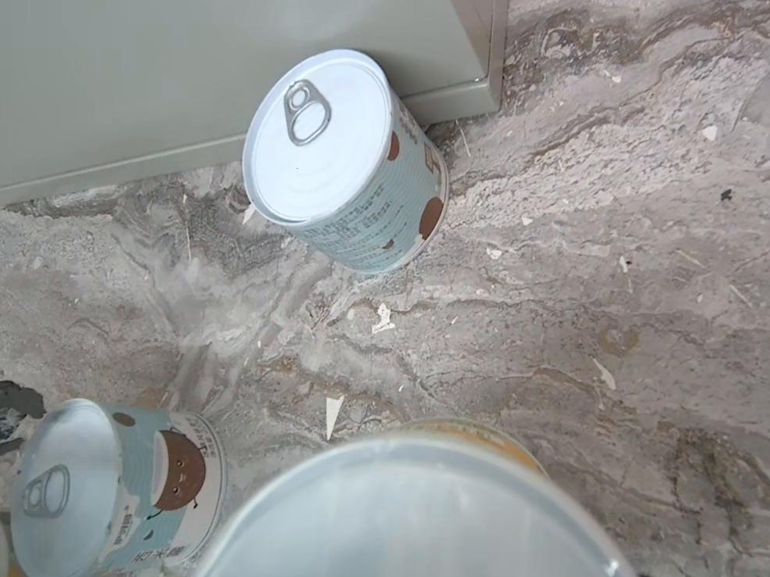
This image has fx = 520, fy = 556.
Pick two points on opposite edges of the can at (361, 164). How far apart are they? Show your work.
True span ≈ 9.4 cm
Opposite edges: (261, 103), (442, 214)
Span in pixels = √((442 − 261)² + (214 − 103)²) = 212 px
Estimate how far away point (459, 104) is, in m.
0.252
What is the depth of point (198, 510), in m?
0.257
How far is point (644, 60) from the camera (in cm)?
22.7
